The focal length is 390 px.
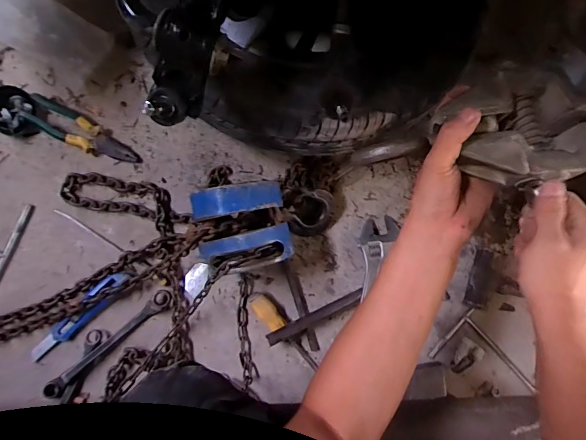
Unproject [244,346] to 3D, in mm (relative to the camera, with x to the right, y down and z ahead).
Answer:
(-84, 219, 679)

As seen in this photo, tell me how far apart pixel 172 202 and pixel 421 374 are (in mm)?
533

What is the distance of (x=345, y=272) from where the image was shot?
705 mm

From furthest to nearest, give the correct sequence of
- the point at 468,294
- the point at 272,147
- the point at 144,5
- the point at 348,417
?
the point at 468,294
the point at 272,147
the point at 144,5
the point at 348,417

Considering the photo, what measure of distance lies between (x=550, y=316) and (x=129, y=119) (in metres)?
0.703

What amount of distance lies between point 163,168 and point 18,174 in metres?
0.241

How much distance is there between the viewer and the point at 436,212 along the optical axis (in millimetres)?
355

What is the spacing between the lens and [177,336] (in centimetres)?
65.8

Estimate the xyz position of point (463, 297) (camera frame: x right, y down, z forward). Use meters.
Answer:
(0.313, 0.141, 0.699)

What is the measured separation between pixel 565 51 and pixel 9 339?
2.828 feet

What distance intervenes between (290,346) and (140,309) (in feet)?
0.860

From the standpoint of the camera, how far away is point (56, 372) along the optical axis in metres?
0.652

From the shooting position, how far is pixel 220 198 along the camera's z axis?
562 millimetres

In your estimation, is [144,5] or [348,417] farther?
[144,5]

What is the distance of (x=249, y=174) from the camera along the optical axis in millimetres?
711

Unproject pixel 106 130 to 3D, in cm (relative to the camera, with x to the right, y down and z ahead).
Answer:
(-32.9, -15.8, 70.2)

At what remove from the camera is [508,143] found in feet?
1.118

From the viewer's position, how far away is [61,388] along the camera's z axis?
0.645 meters

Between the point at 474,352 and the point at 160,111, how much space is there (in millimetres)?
649

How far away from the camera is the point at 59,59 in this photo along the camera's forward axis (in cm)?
69.2

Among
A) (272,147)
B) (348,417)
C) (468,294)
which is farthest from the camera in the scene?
(468,294)

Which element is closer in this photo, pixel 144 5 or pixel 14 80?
pixel 144 5
